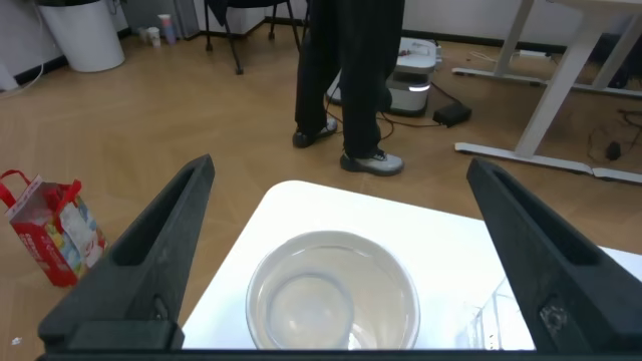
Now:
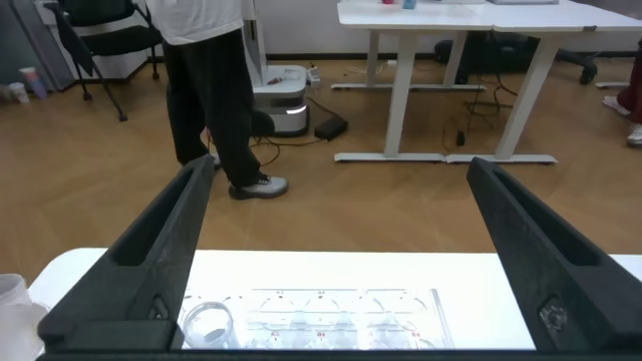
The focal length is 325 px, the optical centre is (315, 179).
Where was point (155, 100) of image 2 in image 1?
[269, 59]
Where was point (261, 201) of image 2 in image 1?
[372, 177]
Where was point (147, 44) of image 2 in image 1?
[275, 1]
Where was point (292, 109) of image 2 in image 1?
[415, 87]
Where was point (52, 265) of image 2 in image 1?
[271, 193]
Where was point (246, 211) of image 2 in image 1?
[355, 184]
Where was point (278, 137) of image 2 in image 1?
[393, 115]
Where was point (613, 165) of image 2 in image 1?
out of view
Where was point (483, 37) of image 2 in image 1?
out of view
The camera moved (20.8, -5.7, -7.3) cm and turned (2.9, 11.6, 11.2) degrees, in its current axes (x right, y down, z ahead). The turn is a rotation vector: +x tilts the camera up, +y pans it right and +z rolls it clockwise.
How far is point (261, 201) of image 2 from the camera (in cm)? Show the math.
Match in image 1: (372, 177)
Lens distortion: small
With the camera's turn undone = (372, 177) rotated by (-2.9, -11.6, -11.2) degrees = (306, 189)
Parallax in x = 306 − 261 = 45 px
Pixels from centre = 306 − 315 = -9 px
Depth = (focal length × move right − pixels from centre × move ahead) ÷ parallax = (325 × 20.8 − (-9) × (-7.3)) ÷ 45 = (6760 − 65.7) ÷ 45 = 6694.3 ÷ 45 = 148.8 cm
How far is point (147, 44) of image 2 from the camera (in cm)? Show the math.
Match in image 1: (275, 1)
Lens distortion: small
With the camera's turn undone = (275, 1) rotated by (-2.9, -11.6, -11.2) degrees = (174, 30)
Parallax in x = 174 − 147 = 27 px
Pixels from centre = 174 − 315 = -141 px
Depth = (focal length × move right − pixels from centre × move ahead) ÷ parallax = (325 × 20.8 − (-141) × (-7.3)) ÷ 27 = (6760 − 1029.3) ÷ 27 = 5730.7 ÷ 27 = 212.2 cm
